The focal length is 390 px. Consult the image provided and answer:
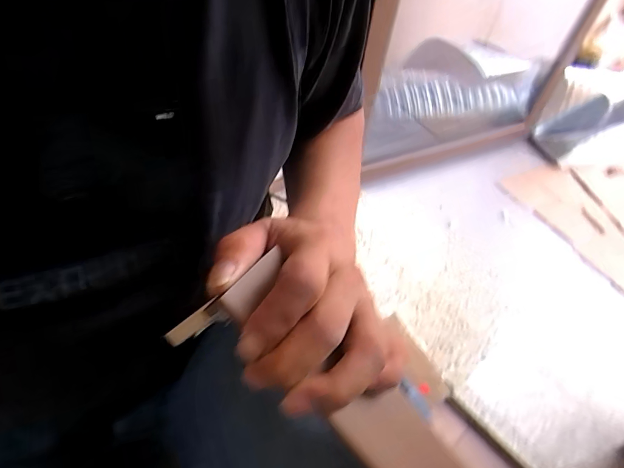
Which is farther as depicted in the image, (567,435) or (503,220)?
(503,220)

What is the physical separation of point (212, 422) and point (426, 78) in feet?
4.269

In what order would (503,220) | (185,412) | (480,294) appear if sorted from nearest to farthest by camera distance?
1. (185,412)
2. (480,294)
3. (503,220)

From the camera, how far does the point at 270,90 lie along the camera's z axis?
0.254 metres

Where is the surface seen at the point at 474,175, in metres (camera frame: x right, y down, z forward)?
(0.524, -0.187, 1.245)

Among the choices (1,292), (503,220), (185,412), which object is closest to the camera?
(1,292)

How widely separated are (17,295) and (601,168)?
1598mm

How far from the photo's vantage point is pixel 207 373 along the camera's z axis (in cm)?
30.3

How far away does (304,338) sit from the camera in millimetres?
179

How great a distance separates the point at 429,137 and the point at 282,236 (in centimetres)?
114.0

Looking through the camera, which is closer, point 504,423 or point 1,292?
point 1,292

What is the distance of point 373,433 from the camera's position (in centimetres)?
20.7

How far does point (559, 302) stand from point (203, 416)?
113.4 cm

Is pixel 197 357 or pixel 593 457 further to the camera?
pixel 593 457

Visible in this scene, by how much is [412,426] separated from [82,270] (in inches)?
8.89

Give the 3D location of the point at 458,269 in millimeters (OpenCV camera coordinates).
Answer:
(349, 85, 918)

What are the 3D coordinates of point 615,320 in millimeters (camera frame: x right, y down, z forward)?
(763, 216, 967)

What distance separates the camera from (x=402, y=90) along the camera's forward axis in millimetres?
1258

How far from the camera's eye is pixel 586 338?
106.3 cm

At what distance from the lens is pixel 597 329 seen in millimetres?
1025

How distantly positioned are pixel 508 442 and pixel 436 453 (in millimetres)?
515

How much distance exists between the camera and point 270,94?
0.256 metres

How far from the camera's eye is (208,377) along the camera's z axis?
30.0 cm
